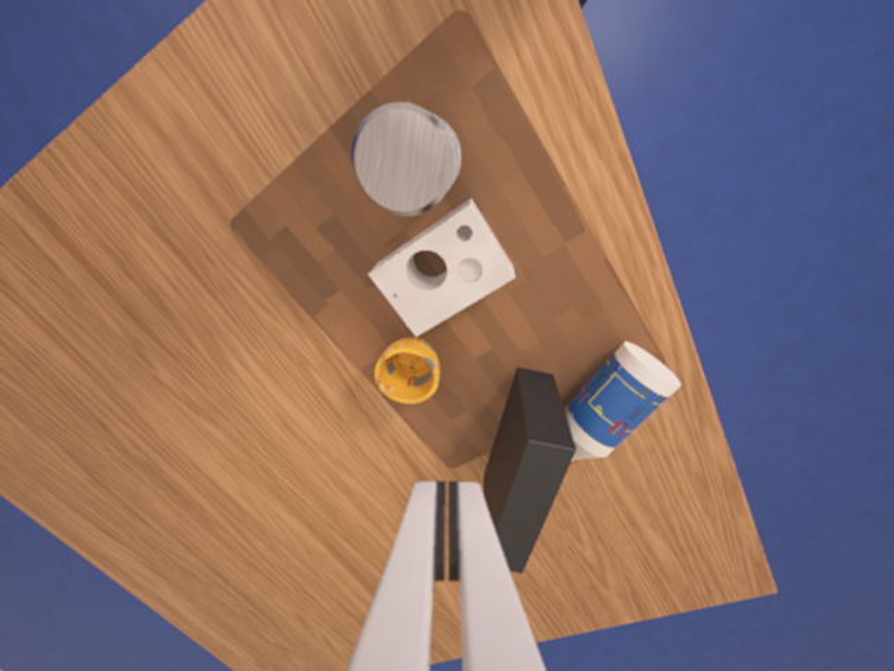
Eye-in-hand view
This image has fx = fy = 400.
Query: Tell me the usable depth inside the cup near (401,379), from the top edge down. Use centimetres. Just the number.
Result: 4.7
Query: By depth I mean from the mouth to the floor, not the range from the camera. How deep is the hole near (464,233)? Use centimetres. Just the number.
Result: 1.5
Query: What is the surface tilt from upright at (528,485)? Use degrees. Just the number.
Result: 90
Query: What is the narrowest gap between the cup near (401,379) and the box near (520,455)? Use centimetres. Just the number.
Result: 8.7
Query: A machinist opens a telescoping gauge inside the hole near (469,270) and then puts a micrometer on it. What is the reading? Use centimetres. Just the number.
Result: 2.5
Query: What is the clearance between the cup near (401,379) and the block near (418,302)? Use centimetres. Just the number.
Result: 1.0
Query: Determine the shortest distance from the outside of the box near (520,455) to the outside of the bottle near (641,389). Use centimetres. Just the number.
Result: 1.4
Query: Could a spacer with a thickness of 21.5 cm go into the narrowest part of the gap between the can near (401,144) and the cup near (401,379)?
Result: No
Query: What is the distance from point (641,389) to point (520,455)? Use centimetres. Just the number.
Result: 13.9
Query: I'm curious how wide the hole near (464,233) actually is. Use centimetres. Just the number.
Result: 1.5
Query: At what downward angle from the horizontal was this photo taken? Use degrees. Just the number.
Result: 64
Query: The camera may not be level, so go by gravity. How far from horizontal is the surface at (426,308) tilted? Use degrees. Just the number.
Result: 0
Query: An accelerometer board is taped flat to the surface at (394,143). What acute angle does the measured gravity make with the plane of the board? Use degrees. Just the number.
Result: 90
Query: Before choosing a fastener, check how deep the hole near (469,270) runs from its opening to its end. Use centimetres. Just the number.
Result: 0.6
